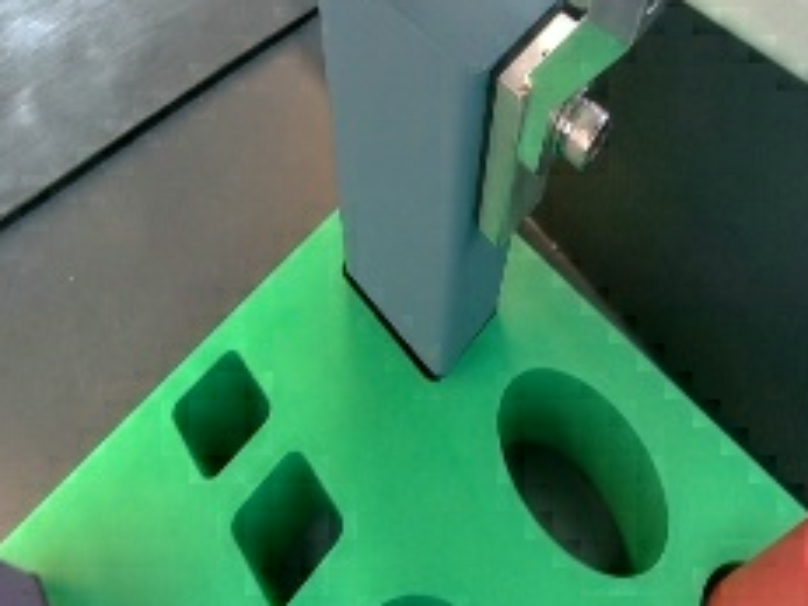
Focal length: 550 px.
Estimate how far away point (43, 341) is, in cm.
26.3
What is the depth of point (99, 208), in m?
0.30
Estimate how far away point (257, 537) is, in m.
0.18
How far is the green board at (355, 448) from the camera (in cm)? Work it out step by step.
Real size ≈ 20.5 cm
Edges: (99, 448), (739, 448)
Size in the image = 739 - 99 = 640 px
Distance = focal length · real size / size in the image = 550 · 20.5 / 640 = 17.6 cm
